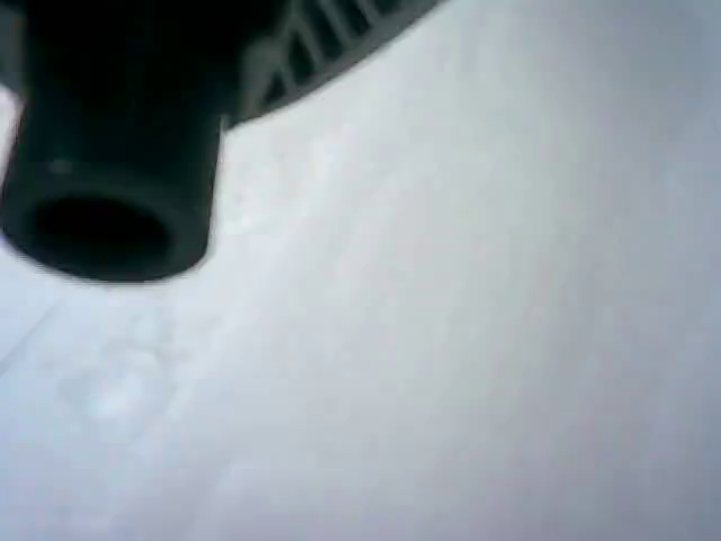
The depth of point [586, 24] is 7.9 inches.
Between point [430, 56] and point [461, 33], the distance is 0.6 inches.
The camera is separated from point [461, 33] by 7.9 inches.
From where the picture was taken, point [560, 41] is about 8.0 inches away.
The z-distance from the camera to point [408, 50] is 8.0 inches.
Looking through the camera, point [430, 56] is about 8.0 inches away.
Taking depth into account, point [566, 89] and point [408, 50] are 2.6 inches apart.
